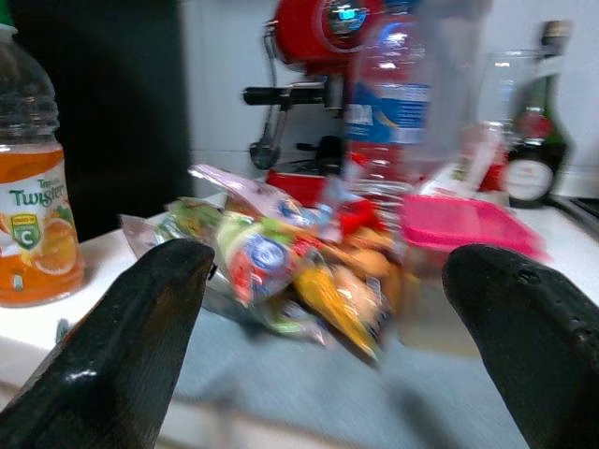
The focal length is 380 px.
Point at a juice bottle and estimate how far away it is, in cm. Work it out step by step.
Position in the image: (33, 214)
Edges: (41, 67), (41, 303)
Apparent size = 303 - 67 = 236 px
Real size: about 15.1 cm
Depth = focal length * real size / apparent size = 380 * 15.1 / 236 = 24.3 cm
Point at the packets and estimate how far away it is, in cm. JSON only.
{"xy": [280, 262], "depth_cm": 19.2}
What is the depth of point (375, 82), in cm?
28.9
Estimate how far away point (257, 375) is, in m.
0.183
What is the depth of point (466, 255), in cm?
9.1
